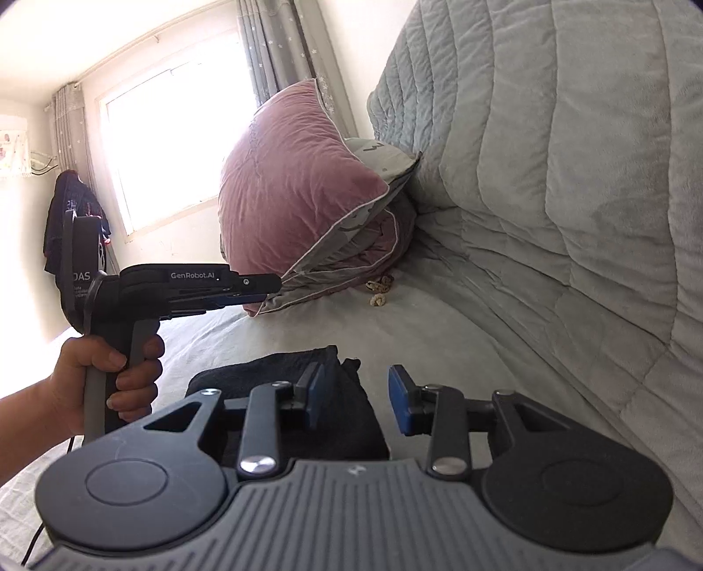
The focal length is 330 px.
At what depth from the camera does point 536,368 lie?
0.971 feet

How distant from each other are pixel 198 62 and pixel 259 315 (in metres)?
2.583

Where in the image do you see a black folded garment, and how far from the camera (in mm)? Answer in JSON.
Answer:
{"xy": [342, 413], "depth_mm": 183}

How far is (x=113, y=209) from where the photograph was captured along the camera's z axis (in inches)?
85.47

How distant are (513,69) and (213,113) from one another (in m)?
2.611

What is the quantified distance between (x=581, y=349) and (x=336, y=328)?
416 mm

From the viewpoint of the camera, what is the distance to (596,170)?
198 millimetres

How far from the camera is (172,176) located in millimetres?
2288

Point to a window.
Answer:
(167, 145)

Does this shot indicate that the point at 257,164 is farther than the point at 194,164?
No

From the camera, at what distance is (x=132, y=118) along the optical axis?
81.00 inches

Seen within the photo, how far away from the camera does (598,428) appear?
0.651ft

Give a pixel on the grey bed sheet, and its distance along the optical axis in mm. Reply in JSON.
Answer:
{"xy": [440, 334], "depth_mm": 437}

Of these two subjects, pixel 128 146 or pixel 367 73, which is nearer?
pixel 367 73

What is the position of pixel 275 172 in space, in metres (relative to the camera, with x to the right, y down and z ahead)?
(-0.154, -0.230, 0.596)

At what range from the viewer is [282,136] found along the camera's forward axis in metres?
0.639

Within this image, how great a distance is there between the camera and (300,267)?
0.692 metres

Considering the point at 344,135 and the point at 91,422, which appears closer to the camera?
the point at 91,422

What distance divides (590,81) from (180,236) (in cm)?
269.8

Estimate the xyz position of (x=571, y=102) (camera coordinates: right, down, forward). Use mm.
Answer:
(199, -172, 212)
